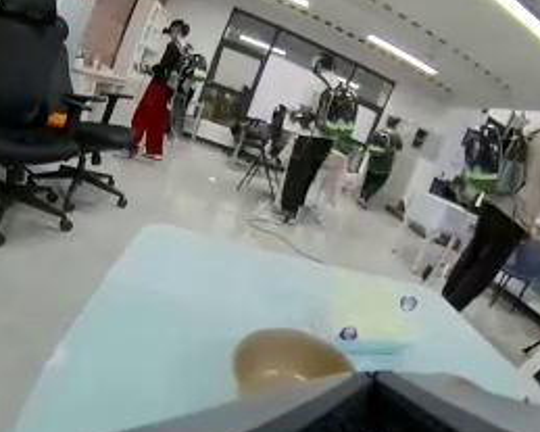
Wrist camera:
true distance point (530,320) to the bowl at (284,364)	333 centimeters
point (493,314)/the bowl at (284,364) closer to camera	the bowl at (284,364)
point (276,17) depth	464 centimeters
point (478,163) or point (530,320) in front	point (478,163)
